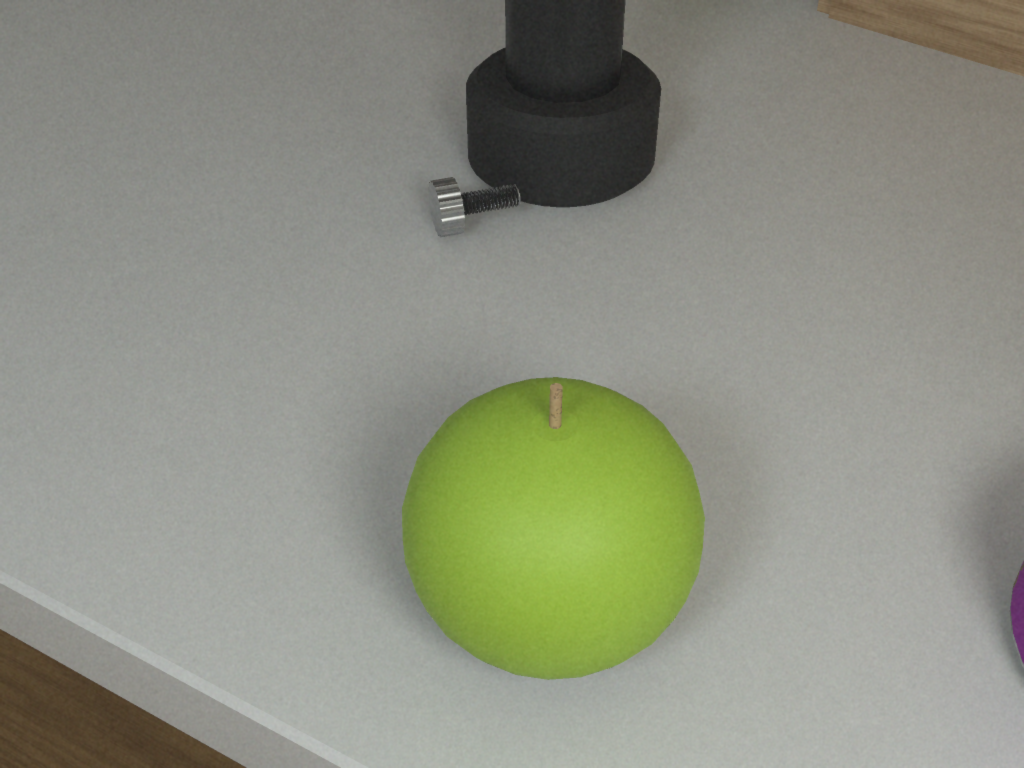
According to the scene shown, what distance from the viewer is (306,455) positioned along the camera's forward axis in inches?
12.17

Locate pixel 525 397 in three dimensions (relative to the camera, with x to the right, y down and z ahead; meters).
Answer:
(0.003, 0.003, 0.238)

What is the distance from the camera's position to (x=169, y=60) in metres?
0.49

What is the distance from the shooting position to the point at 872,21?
505 millimetres

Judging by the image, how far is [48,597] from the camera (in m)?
0.27

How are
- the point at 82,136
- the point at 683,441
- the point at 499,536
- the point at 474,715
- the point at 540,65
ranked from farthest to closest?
the point at 82,136 → the point at 540,65 → the point at 683,441 → the point at 474,715 → the point at 499,536

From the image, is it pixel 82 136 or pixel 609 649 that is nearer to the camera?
pixel 609 649

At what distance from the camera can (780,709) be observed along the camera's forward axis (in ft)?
0.82

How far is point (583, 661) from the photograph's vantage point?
22.9 centimetres

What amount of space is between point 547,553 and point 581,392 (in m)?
0.04

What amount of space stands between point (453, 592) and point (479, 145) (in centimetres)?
21.3

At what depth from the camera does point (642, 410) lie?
24.3cm

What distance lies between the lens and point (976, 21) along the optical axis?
475mm

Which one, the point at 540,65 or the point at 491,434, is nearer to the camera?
the point at 491,434

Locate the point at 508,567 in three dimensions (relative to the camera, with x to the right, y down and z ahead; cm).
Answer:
(-0.1, 3.5, 21.9)

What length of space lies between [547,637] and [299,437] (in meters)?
0.12

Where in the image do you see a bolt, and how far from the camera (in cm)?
(458, 204), 37.5 cm

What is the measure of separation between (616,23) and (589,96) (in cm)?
2.5
